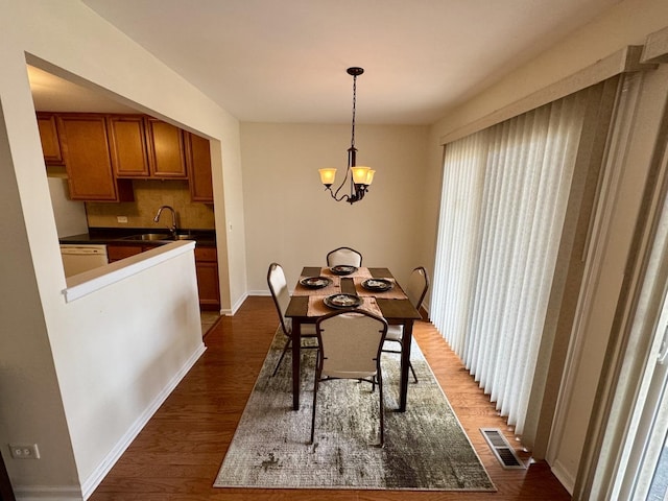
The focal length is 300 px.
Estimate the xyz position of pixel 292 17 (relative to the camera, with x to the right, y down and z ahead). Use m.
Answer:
(-0.21, -1.21, 1.54)

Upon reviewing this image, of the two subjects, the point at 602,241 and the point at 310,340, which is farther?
the point at 310,340

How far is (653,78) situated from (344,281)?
2.30 m

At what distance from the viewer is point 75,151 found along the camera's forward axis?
3686mm

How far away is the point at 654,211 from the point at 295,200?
3.69m

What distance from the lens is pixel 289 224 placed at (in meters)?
4.41

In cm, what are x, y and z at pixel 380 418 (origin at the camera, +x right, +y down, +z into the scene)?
(33, 118, 209)

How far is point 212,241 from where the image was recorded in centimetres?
394

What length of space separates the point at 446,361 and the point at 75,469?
2.86 m

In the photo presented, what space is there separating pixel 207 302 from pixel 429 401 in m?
3.03

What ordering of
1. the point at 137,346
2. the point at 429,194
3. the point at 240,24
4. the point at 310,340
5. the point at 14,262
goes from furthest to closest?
1. the point at 429,194
2. the point at 310,340
3. the point at 137,346
4. the point at 240,24
5. the point at 14,262

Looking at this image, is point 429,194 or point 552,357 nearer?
point 552,357

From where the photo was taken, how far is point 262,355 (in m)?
3.00

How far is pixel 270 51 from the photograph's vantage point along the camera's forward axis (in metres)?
1.93

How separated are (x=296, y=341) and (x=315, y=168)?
2.79 meters

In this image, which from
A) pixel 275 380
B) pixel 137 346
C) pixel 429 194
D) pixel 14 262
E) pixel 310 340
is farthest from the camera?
pixel 429 194

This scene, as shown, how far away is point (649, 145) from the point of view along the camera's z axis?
125cm

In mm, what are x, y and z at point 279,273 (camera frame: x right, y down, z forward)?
(-524, 225, 2832)

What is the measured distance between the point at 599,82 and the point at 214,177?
11.3 feet

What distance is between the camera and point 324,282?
2756mm

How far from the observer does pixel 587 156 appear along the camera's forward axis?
4.86 feet

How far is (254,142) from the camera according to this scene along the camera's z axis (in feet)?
13.8
